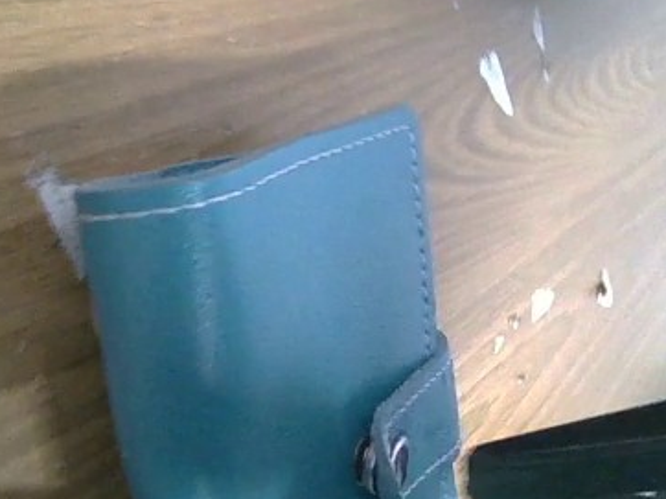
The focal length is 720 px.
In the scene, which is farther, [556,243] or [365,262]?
[556,243]

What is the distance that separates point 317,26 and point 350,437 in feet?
0.239

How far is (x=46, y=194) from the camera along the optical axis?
0.087 m

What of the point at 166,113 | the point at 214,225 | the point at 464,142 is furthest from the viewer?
the point at 464,142

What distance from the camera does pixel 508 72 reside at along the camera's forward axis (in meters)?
0.203

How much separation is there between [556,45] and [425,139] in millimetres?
89

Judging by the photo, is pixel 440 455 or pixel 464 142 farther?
pixel 464 142

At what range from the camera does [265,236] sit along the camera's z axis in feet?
0.285

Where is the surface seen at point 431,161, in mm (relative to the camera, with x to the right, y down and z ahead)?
(22, -19, 168)

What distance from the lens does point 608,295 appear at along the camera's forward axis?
0.933 feet

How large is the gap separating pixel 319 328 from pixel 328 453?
0.018 metres

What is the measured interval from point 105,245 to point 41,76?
0.027 metres

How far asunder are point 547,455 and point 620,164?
0.206m

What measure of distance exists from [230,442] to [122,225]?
2.9cm

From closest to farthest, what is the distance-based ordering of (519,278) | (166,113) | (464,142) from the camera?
(166,113), (464,142), (519,278)

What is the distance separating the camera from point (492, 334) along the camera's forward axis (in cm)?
19.9

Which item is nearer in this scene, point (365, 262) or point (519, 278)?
point (365, 262)

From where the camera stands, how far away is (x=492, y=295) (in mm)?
198

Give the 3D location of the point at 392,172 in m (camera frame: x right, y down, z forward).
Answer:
(0.009, -0.012, 0.115)

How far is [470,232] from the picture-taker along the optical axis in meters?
0.185

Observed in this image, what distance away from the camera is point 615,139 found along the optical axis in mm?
285

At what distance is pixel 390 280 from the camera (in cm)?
11.4

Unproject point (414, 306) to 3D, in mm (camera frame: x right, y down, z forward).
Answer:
(13, 10, 121)
